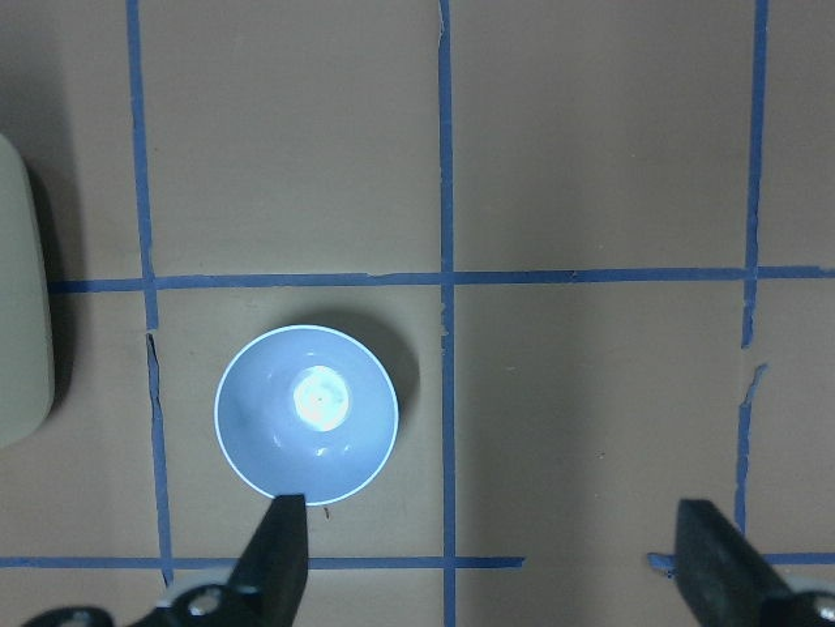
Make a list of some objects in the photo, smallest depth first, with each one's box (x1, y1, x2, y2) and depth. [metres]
- white plastic container: [0, 136, 53, 447]; 0.456 m
- blue bowl: [214, 325, 398, 506]; 0.494 m

